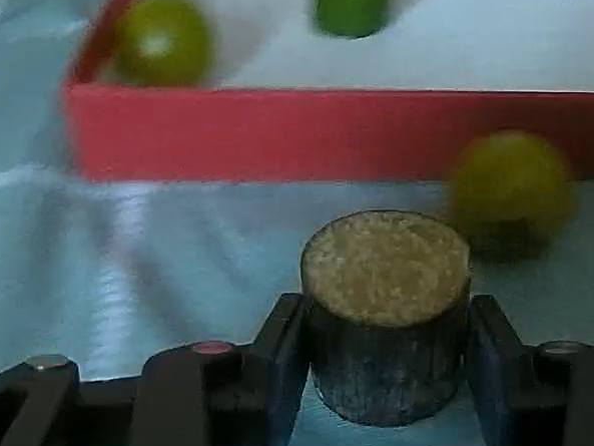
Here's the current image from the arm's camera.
Q1. On a mirror-reversed display of this view, which side of the pale-topped stump would the round green fruit at (162, 40) show up on, left or right?
A1. right

Q2. If the screen darkens row by row starting at the bottom, which of the round green fruit at (162, 40) or the pale-topped stump goes dark first?
A2. the pale-topped stump

Q3. To drag a cursor across this photo from the round green fruit at (162, 40) to the pale-topped stump, which way would you move the mouse, left or right?
A3. right

Q4. To touch the round green fruit at (162, 40), would the camera have to travel farther than the pale-topped stump is from it?
A4. yes

